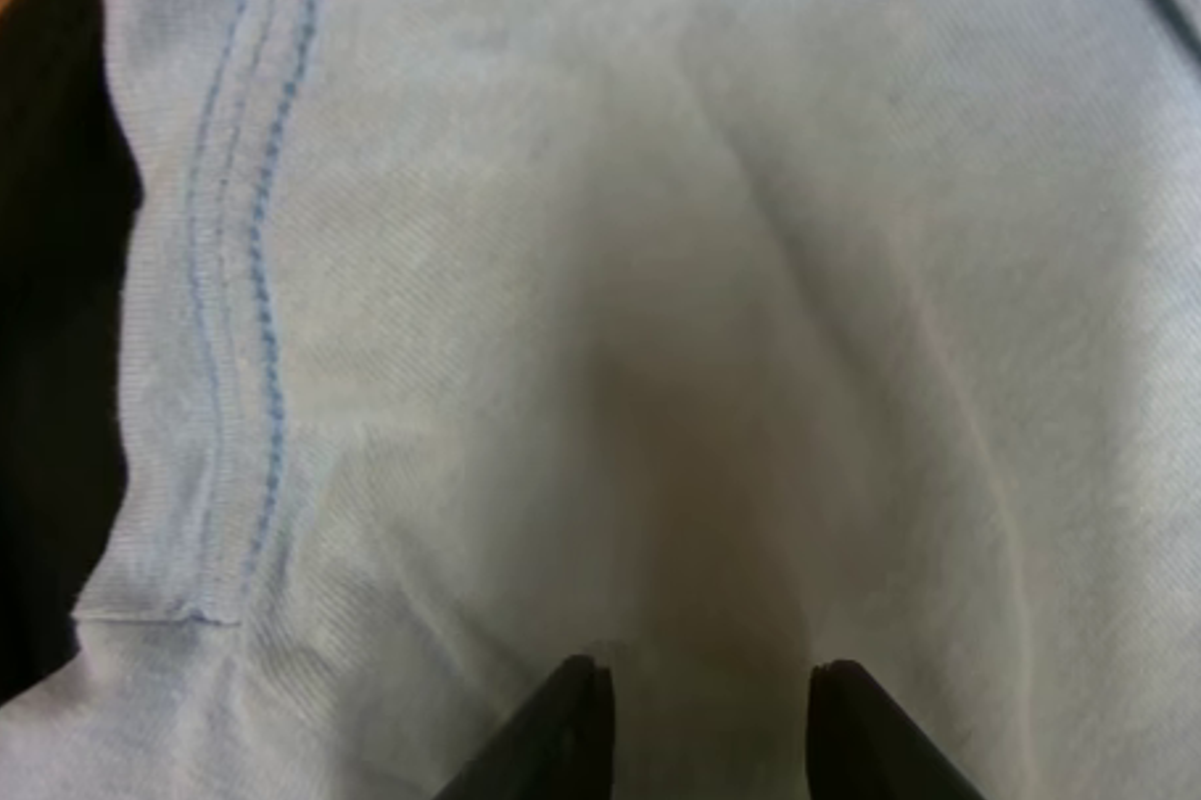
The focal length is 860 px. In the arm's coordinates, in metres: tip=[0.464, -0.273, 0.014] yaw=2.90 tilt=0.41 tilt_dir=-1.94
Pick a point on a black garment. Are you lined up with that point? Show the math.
Black garment: pixel (3, 233)
Going straight down, the gripper lands at: (703, 680)
Offset right in the image ≈ -0.083 m
Offset up in the image ≈ 0.053 m
Image right, in the arm's axes = (cos(yaw), sin(yaw)) = (cos(2.90), sin(2.90)) = (-0.971, 0.239)
Image up, in the arm's axes = (-sin(yaw), cos(yaw)) = (-0.239, -0.971)
Move = offset right × image right + offset up × image up = -0.083 × (-0.971, 0.239) + 0.053 × (-0.239, -0.971) = (0.068, -0.071) m
New position = tip + move = (0.464, -0.273) + (0.068, -0.071) = (0.532, -0.344) m
Length of the move = √(0.068² + (-0.071)²) = 0.098 m
Lined up (within 0.02 m)? 0.098 ≥ 0.02, so no
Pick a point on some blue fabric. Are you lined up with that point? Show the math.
Blue fabric: pixel (787, 297)
Going straight down, the gripper lands at: (703, 680)
Offset right in the image ≈ 0.009 m
Offset up in the image ≈ 0.046 m
Image right, in the arm's axes = (cos(yaw), sin(yaw)) = (cos(2.90), sin(2.90)) = (-0.971, 0.239)
Image up, in the arm's axes = (-sin(yaw), cos(yaw)) = (-0.239, -0.971)
Move = offset right × image right + offset up × image up = 0.009 × (-0.971, 0.239) + 0.046 × (-0.239, -0.971) = (-0.020, -0.043) m
New position = tip + move = (0.464, -0.273) + (-0.020, -0.043) = (0.444, -0.316) m
Length of the move = √((-0.020)² + (-0.043)²) = 0.047 m
Lined up (within 0.02 m)? 0.047 ≥ 0.02, so no
